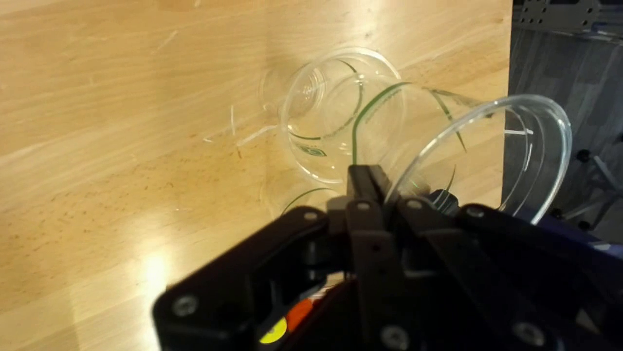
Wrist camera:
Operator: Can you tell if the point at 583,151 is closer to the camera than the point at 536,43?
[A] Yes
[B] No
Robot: [B]
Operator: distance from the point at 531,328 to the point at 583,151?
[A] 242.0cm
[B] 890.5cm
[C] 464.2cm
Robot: [A]
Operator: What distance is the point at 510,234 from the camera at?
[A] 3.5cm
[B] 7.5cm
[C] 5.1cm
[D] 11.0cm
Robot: [D]
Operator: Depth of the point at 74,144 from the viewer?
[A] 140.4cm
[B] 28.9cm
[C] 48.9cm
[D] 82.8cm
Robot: [B]
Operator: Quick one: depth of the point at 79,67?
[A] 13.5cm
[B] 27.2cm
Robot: [B]
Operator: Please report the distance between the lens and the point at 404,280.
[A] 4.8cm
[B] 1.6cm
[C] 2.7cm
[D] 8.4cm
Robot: [D]
